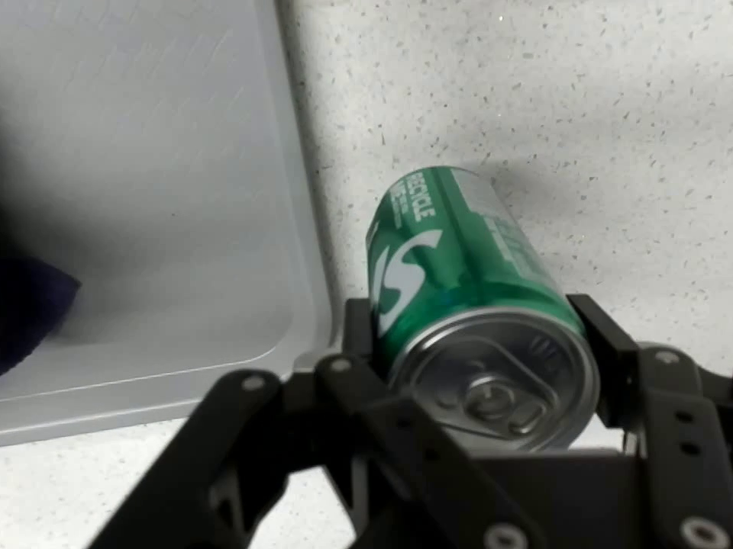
| distance camera to the green Sprite can near <460, 236> | 157 millimetres |
| distance from camera to the spot at pixel <177, 475> | 90 millimetres |
| Euclidean the spot at pixel <248, 402>–the spot at pixel <172, 175> | 176 millimetres |
| point-to-point distance the spot at pixel <197, 139>–the green Sprite can near <460, 236> | 147 millimetres |
| distance the spot at pixel <46, 355> to the spot at pixel <608, 161> | 308 millimetres |
| range to the spot at pixel <197, 139> | 250 millimetres |
| the spot at pixel <172, 175> depth | 257 millimetres |
